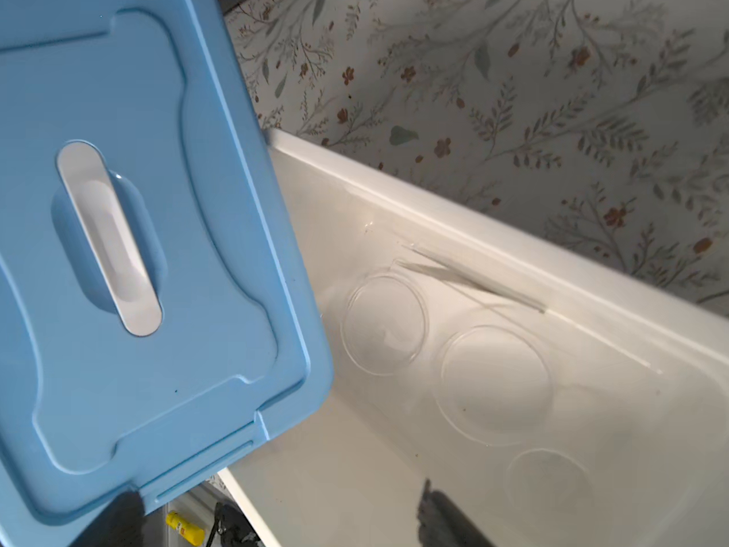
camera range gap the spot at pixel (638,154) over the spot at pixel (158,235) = 127 millimeters.
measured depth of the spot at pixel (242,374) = 221 millimeters.
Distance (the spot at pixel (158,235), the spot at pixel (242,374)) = 90 millimeters.
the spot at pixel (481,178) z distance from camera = 371 millimeters.
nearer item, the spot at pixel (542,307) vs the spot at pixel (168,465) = The spot at pixel (168,465).
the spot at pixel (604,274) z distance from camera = 166 millimeters.
